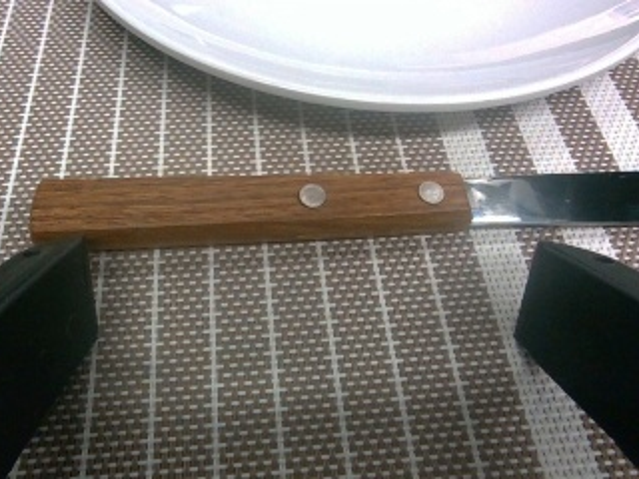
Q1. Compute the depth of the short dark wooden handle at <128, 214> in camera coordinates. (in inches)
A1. About 3.7 inches

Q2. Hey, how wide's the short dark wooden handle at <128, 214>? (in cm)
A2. About 1.5 centimeters

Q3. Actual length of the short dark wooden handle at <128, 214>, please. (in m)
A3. About 0.096 meters

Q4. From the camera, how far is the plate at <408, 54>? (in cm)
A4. About 12.7 centimeters

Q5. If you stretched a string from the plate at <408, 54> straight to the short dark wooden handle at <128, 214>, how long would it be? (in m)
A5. About 0.093 meters

